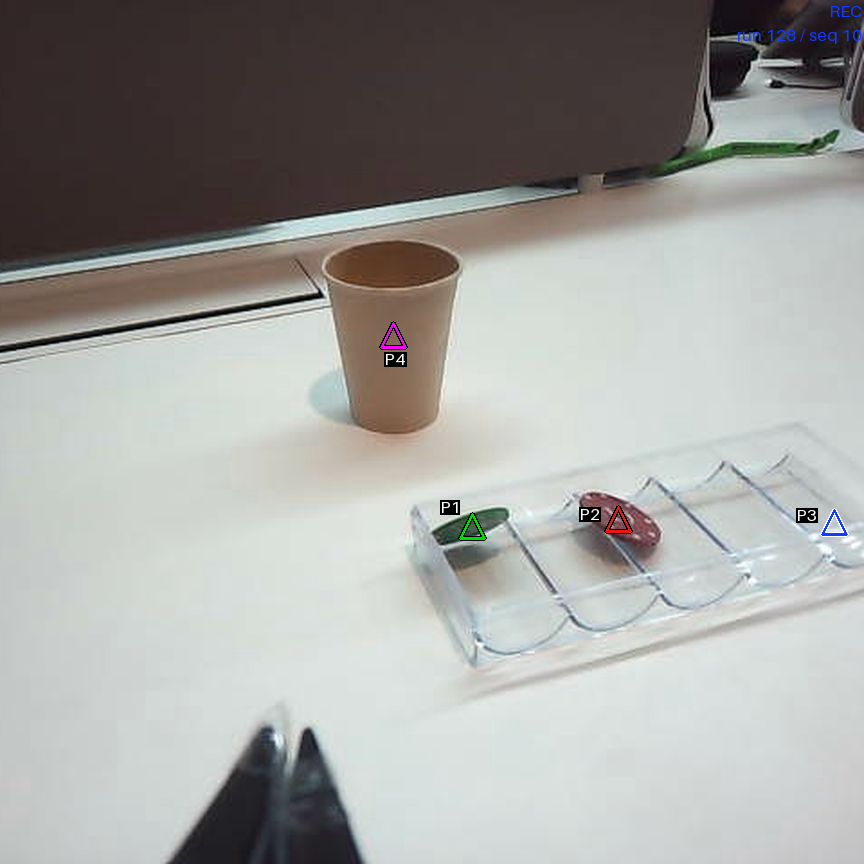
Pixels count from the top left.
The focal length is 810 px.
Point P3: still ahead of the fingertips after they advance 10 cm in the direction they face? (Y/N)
Y

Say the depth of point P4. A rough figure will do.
~42 cm

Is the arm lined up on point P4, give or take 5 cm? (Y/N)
N

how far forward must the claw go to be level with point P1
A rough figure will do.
~23 cm

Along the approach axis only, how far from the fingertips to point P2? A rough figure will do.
~24 cm

